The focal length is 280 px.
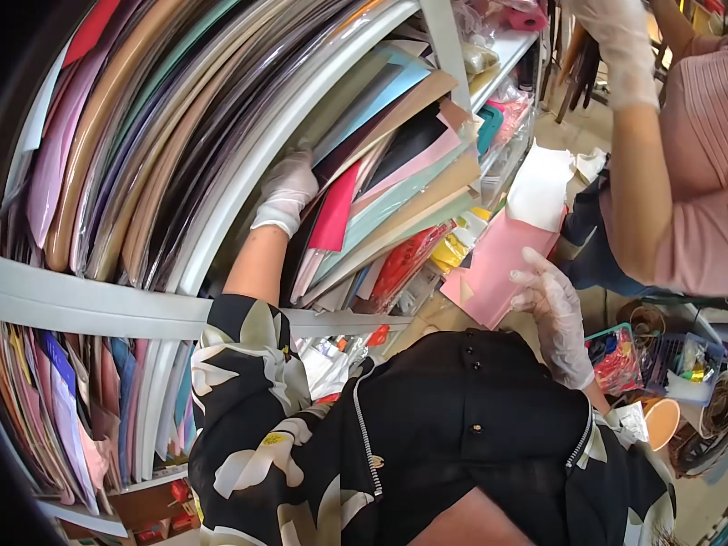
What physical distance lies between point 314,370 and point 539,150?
134.2 cm

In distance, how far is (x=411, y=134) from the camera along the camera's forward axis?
45.2 cm

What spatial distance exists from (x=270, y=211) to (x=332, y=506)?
325mm

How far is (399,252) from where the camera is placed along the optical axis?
85.0 centimetres

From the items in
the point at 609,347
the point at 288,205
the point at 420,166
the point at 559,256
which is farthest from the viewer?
the point at 559,256

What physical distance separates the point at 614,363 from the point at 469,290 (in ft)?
2.525

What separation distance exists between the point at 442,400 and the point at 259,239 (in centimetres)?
27.6

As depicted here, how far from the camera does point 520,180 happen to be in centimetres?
109.6

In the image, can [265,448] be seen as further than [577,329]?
No

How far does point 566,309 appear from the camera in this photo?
26.2 cm

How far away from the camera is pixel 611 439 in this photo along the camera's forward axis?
0.449 ft

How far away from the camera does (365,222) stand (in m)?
0.486

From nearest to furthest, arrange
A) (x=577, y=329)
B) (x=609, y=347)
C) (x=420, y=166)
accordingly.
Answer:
(x=577, y=329) → (x=420, y=166) → (x=609, y=347)

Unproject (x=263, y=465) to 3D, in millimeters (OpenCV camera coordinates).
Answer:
(-80, 144, 164)

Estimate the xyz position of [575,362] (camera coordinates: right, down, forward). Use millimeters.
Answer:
(266, 117, 267)

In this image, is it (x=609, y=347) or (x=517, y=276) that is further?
(x=609, y=347)

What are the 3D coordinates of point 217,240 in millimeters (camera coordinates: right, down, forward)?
(-183, -40, 310)

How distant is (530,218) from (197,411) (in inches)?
52.13

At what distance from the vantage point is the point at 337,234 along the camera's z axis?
472 mm

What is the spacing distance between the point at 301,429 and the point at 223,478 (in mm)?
96

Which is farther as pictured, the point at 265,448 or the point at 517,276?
the point at 517,276

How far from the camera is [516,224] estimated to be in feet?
3.757

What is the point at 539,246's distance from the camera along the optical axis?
105.7 centimetres
